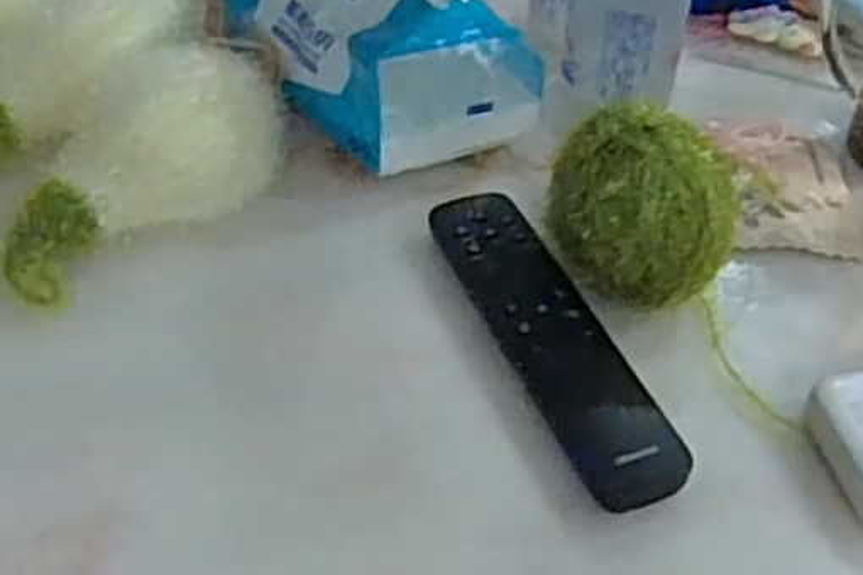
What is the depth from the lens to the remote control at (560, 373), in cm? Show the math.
Edge pixels: (458, 198), (659, 501)
Actual size parallel to the image plane ≈ 14.6 cm
Apparent size = √((659 - 458)² + (501 - 198)²) = 364 px
Focal length ≈ 1120 px
Distance = focal length · actual size / apparent size = 1120 · 14.6 / 364 = 44.9 cm
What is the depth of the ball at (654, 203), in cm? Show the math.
Edge pixels: (642, 101), (642, 307)
Actual size parallel to the image plane ≈ 8.5 cm
Apparent size = 307 - 101 = 206 px
Distance = focal length · actual size / apparent size = 1120 · 8.5 / 206 = 46.2 cm
